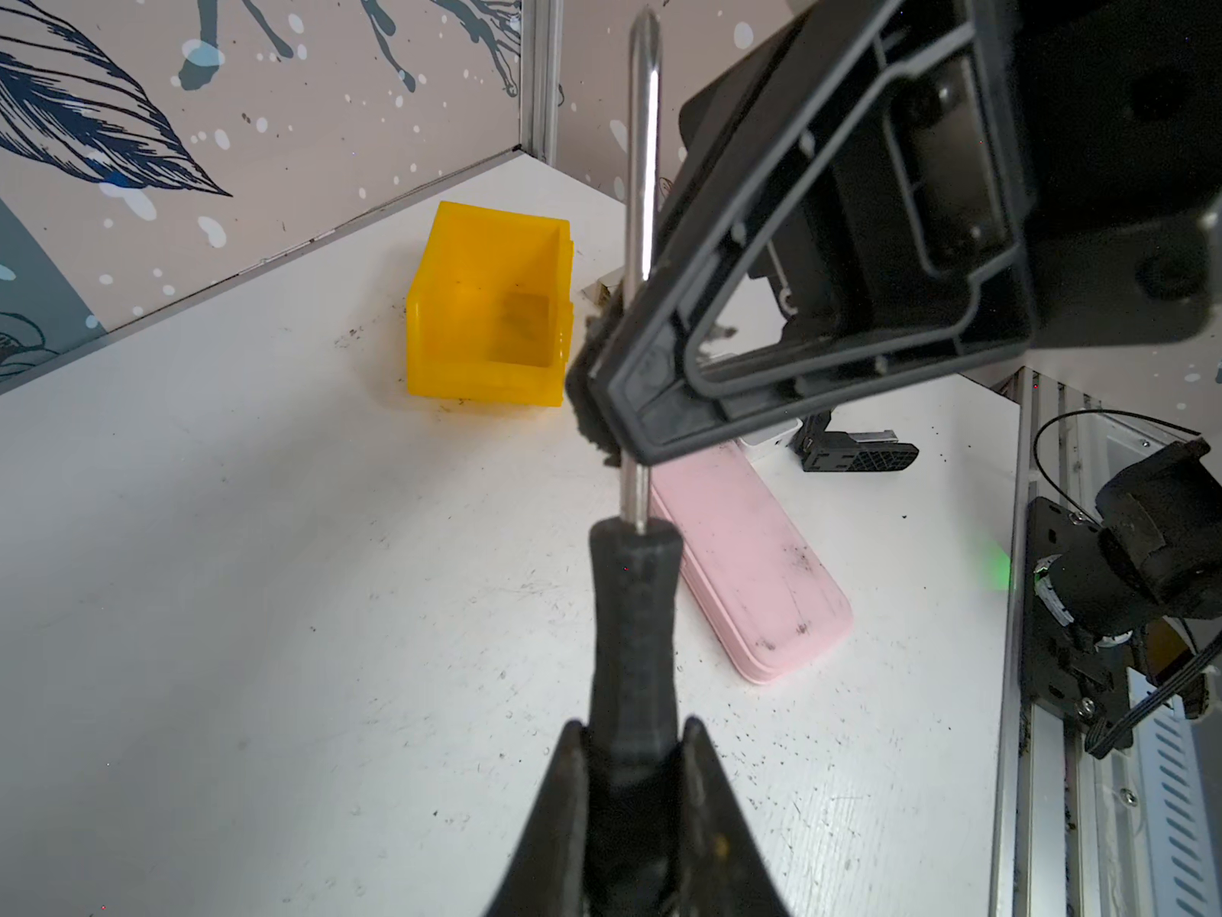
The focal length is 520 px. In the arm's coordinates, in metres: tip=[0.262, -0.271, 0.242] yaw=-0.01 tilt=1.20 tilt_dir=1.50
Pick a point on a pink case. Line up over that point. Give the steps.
Pink case: at (779, 613)
Spot straight below the gripper: (626, 745)
Error right in the picture ≈ 0.135 m
Error up in the picture ≈ 0.124 m
Picture right, in the arm's axes = (cos(yaw), sin(yaw)) = (cos(-0.01), sin(-0.01)) = (1.000, -0.010)
Picture up, in the arm's axes = (-sin(yaw), cos(yaw)) = (0.010, 1.000)
Move = error right · picture right + error up · picture up = 0.135 · (1.000, -0.010) + 0.124 · (0.010, 1.000) = (0.136, 0.123) m
New position = tip + move = (0.262, -0.271) + (0.136, 0.123) = (0.398, -0.148) m
Length of the move = √(0.136² + 0.123²) = 0.183 m
Already lined up (within 0.02 m)? 0.183 ≥ 0.02, so no
